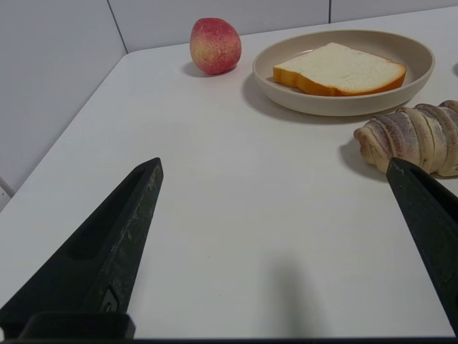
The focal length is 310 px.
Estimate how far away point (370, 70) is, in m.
0.354
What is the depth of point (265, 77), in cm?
39.9
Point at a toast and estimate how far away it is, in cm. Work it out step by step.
Pixel: (339, 70)
Opposite edges: (273, 69), (406, 69)
Span in pixels = 406 - 273 = 133 px
Actual span: about 15.4 cm
Depth = focal length * actual span / span in pixels = 310 * 15.4 / 133 = 35.9 cm
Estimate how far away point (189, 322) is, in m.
0.185
